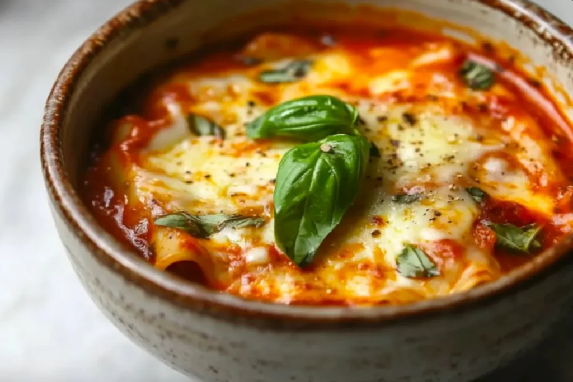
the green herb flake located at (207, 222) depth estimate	30 cm.
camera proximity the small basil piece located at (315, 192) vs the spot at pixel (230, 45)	The small basil piece located at (315, 192).
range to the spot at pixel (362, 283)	28 cm.
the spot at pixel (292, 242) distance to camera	29 cm.
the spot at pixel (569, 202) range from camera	31 cm.
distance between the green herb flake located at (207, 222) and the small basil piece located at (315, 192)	3 cm.
